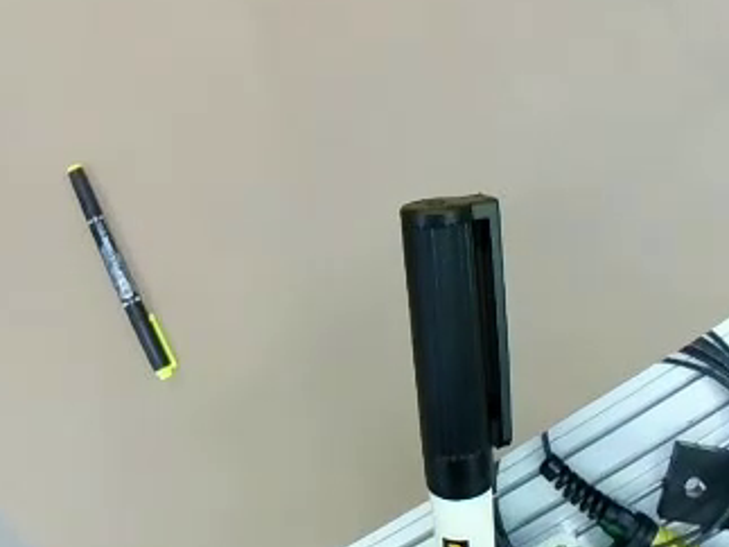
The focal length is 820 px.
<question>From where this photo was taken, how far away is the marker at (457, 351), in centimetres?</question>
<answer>Approximately 12.3 centimetres.</answer>
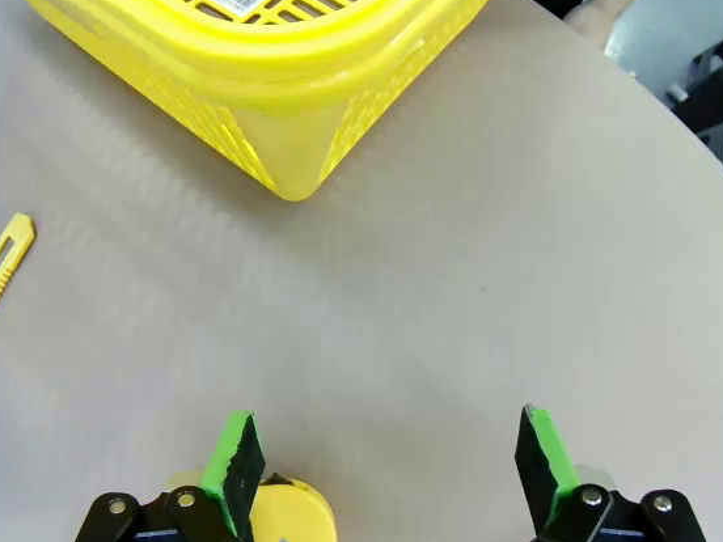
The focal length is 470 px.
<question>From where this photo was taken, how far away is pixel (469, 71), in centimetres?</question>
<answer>Approximately 29.3 centimetres.</answer>
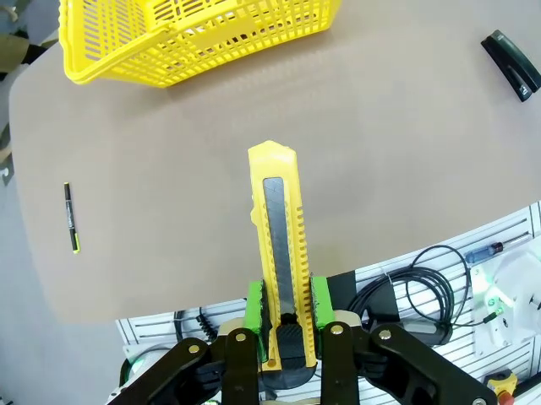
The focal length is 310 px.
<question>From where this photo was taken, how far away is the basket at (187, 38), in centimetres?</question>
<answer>Approximately 28.9 centimetres.</answer>
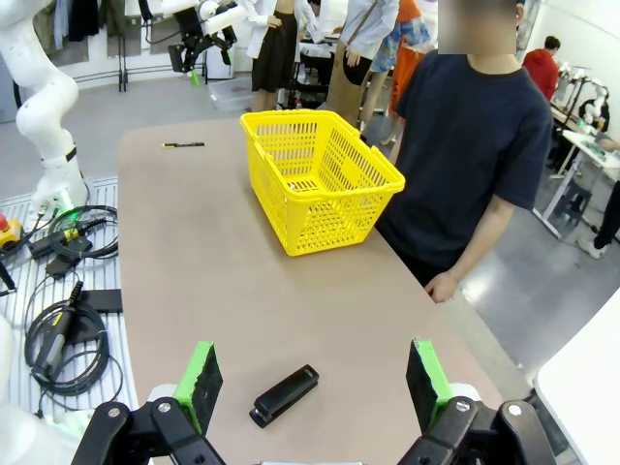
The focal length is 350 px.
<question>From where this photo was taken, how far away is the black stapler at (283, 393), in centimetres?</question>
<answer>Approximately 48.2 centimetres.</answer>
